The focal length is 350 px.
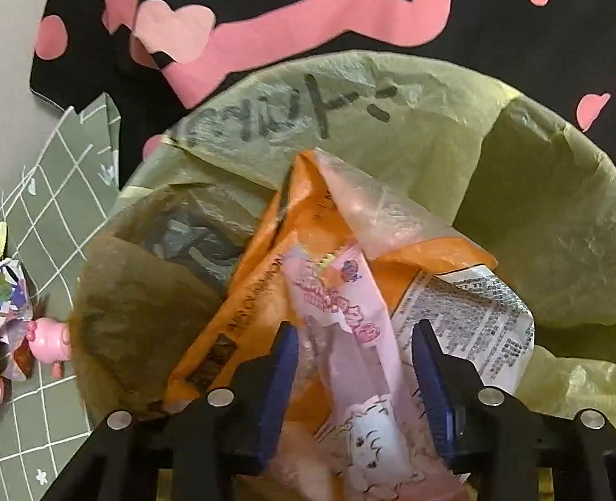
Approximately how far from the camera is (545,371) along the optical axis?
0.332 ft

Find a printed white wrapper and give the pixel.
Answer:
[473, 311]

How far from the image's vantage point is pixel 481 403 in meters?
0.069

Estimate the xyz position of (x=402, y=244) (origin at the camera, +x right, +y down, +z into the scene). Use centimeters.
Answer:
(3.6, -0.2, 13.1)

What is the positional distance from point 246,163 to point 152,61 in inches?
4.70

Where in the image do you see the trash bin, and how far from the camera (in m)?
(603, 226), 0.098 m

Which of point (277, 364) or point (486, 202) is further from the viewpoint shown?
point (486, 202)

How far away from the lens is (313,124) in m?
0.153

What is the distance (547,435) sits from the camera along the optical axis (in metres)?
0.059

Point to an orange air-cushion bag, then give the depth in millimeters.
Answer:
(252,294), 131 millimeters

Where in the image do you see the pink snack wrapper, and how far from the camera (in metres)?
(354, 373), 0.107 metres

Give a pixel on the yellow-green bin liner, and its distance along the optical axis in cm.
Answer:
[552,181], 11.9 cm

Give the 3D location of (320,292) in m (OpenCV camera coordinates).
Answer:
(0.005, 0.016, 0.130)

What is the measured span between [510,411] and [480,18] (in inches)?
10.34

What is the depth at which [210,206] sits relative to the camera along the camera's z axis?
0.159 meters

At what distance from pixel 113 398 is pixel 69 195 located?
0.201 m

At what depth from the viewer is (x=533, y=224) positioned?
0.429 ft

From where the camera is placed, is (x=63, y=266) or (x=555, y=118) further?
(x=63, y=266)

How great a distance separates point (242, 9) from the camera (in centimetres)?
17.3

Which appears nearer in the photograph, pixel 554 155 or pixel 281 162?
pixel 554 155

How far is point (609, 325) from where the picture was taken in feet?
0.293

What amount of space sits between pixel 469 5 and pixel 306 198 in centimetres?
19.7
